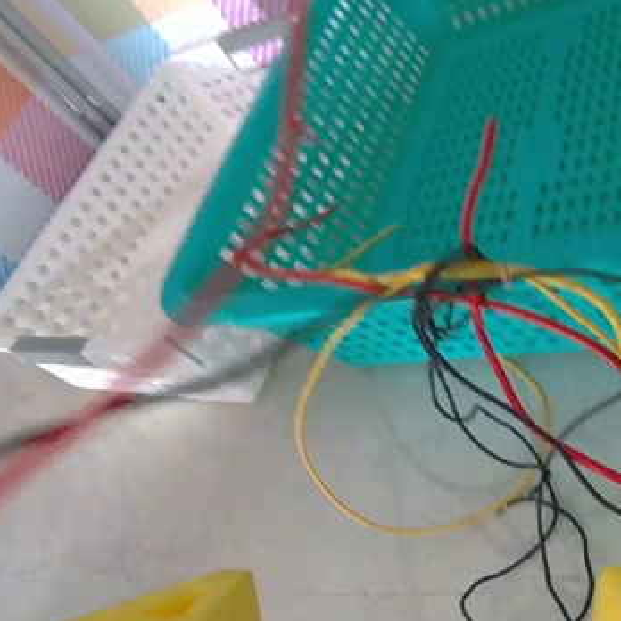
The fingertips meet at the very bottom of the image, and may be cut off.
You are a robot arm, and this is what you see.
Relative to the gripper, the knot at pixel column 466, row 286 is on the right.
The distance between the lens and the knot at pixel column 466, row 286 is 23.3 centimeters.
